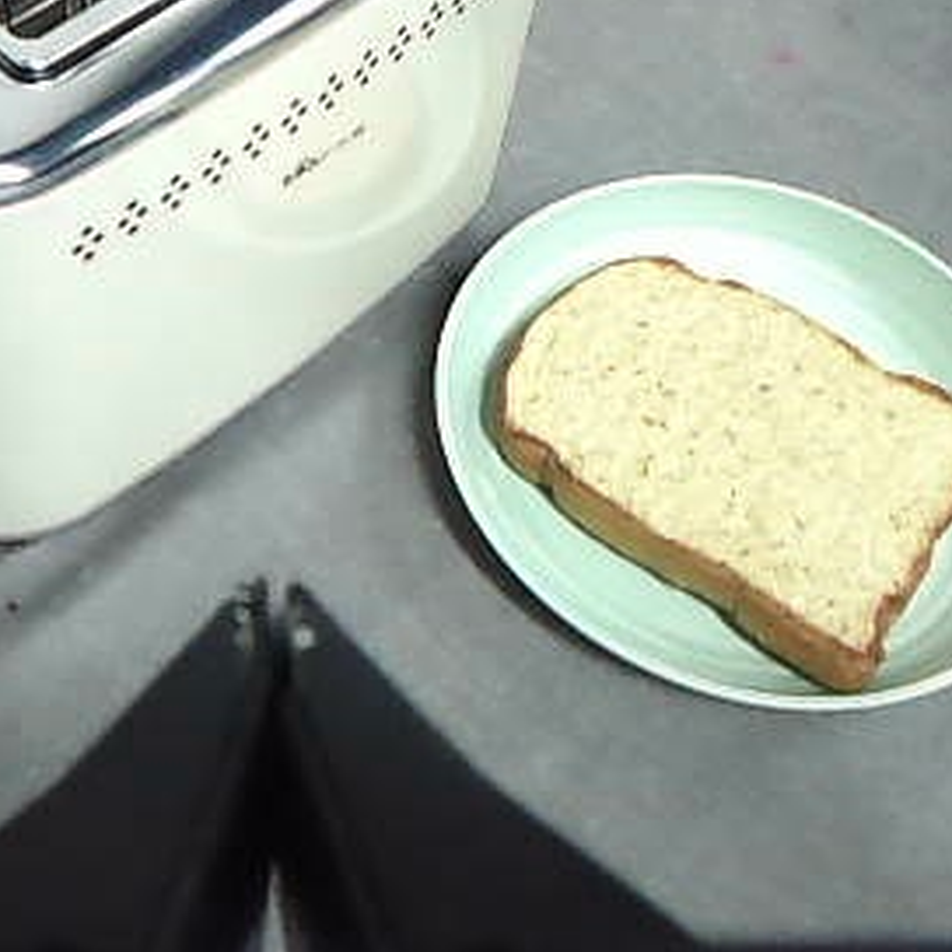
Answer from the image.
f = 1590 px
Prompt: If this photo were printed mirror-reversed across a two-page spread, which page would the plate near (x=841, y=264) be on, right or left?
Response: left

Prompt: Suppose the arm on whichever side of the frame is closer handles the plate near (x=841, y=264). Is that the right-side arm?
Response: yes

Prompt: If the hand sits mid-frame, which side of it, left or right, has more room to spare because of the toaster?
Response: right

